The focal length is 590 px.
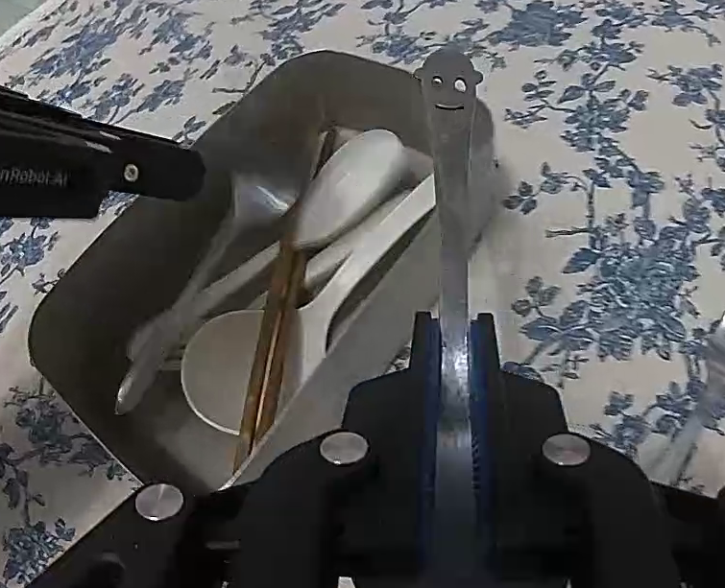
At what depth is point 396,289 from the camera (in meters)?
0.216

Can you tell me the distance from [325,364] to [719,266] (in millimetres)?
187

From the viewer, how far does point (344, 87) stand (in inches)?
11.75

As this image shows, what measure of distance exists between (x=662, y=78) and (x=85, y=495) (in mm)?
389

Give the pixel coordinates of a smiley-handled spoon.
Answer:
(452, 156)

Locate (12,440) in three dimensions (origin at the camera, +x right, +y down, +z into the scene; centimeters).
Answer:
(-17.9, 8.1, 25.8)

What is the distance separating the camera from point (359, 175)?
27.4cm

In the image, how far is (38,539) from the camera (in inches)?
9.03

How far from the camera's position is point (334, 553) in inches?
2.81

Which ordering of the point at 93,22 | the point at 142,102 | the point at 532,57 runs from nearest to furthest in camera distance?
the point at 532,57
the point at 142,102
the point at 93,22

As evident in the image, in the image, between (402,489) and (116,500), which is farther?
(116,500)

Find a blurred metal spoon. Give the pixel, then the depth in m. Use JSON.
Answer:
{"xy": [263, 200], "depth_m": 0.307}

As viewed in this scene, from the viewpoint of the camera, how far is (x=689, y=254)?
0.249 m

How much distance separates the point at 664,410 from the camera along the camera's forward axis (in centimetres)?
21.6

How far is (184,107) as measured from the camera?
0.364 m

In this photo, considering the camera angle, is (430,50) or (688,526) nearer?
(688,526)

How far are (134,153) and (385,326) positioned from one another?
0.108 meters

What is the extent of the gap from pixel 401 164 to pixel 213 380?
13.1 centimetres

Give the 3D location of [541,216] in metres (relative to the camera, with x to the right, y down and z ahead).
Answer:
(0.086, -0.037, 0.275)
